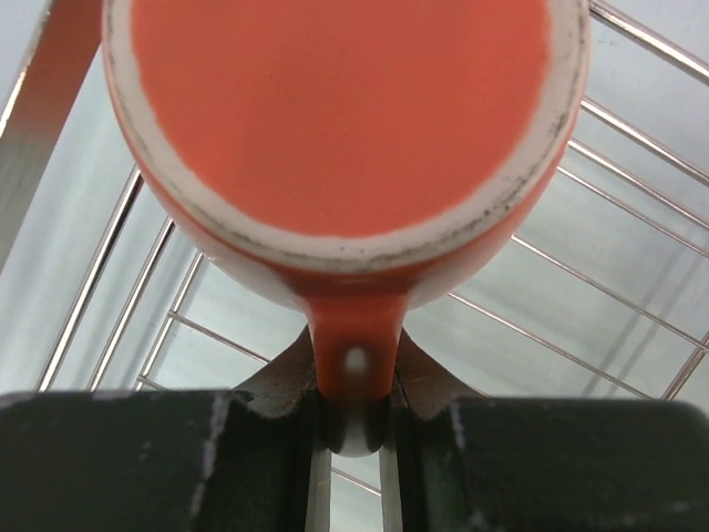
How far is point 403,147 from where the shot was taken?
2.58 inches

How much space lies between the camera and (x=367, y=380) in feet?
0.271

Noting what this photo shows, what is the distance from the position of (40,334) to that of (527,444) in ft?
0.767

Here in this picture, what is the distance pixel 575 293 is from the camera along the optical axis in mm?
197

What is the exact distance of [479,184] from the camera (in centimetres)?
6.4

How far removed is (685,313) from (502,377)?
3.50 inches

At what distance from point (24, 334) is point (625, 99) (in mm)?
290

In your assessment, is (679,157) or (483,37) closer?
(483,37)

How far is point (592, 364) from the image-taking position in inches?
7.95

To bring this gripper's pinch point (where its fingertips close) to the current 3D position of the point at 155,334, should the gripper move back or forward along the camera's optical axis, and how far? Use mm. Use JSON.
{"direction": "forward", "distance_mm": 52}

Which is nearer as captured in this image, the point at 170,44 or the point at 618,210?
the point at 170,44

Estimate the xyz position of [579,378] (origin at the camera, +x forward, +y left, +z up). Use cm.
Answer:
(20.3, -10.6, -5.7)

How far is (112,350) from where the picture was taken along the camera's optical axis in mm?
202

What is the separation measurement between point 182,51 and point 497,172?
52 mm

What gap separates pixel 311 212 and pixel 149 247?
15.8 cm

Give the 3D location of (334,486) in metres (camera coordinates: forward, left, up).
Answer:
(0.214, 0.011, -0.113)

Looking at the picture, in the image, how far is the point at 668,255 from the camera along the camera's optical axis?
0.193 meters

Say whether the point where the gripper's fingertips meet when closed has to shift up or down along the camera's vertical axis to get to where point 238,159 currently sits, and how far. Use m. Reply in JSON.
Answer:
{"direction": "up", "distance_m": 0.032}

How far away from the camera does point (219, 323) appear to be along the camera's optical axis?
0.201m

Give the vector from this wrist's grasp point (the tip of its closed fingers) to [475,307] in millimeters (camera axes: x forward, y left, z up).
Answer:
(49, -56, -5)

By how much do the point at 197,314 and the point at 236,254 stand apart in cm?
14.8

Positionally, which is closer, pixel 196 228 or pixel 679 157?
pixel 196 228

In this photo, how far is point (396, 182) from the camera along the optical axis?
0.212 ft

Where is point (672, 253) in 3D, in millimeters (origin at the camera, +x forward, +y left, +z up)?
(193, -143, 2)

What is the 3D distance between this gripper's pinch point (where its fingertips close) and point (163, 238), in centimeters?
10.0
